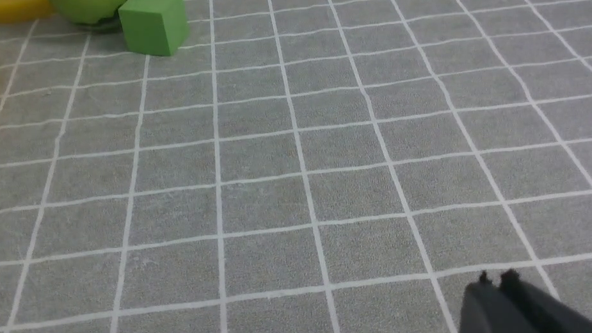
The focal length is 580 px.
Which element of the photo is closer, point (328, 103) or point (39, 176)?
point (39, 176)

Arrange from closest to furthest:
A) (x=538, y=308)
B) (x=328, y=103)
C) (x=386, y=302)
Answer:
(x=538, y=308) < (x=386, y=302) < (x=328, y=103)

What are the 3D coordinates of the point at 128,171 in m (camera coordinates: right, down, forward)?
(-0.097, 0.003, 0.331)

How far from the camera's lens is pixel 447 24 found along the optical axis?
42.8 cm

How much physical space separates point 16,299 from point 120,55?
217 millimetres

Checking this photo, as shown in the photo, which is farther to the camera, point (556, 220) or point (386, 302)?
point (556, 220)

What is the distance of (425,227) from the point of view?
0.286m

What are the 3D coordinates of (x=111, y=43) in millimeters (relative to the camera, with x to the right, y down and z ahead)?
(-141, -93, 441)

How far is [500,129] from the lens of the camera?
338mm

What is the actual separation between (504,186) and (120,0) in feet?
0.962

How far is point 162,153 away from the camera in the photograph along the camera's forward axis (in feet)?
1.118

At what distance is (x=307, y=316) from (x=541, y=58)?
245mm

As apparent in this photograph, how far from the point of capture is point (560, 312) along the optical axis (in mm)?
98

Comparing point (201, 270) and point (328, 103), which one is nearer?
point (201, 270)

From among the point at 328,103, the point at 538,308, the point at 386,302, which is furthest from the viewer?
the point at 328,103

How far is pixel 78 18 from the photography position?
42.7 centimetres

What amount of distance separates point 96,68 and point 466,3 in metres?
0.278

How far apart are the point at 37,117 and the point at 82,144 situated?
0.049m

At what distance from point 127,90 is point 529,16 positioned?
288 mm

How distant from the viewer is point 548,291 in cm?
25.5

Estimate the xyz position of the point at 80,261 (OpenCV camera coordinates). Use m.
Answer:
(-0.106, 0.047, 0.282)

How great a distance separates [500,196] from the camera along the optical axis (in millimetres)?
298

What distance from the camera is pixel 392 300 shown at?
0.839 feet
